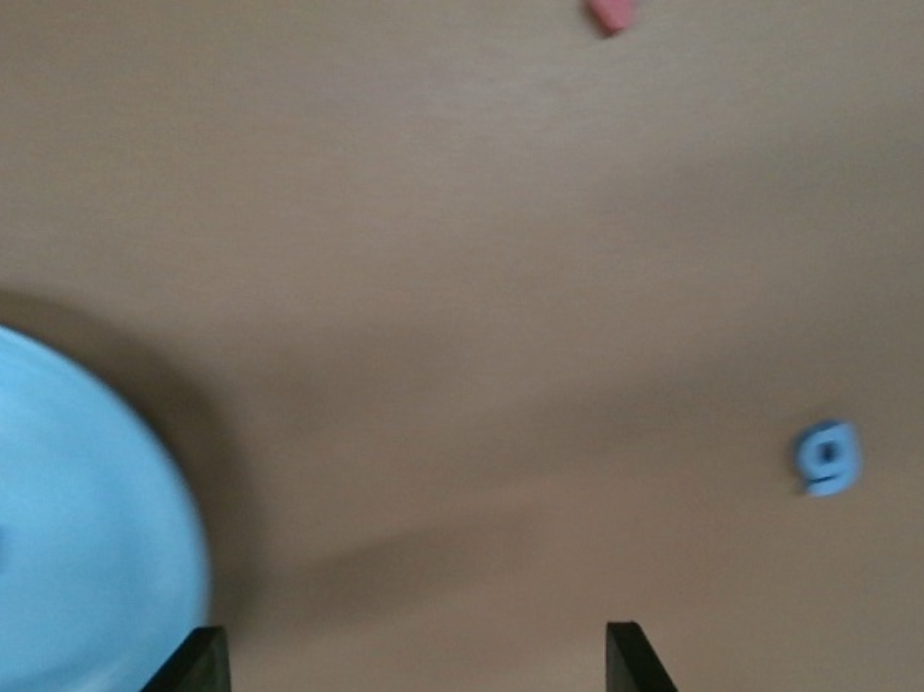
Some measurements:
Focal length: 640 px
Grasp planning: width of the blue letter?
0.032 m.
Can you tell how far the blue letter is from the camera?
0.295 m.
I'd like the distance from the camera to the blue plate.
0.256 m.
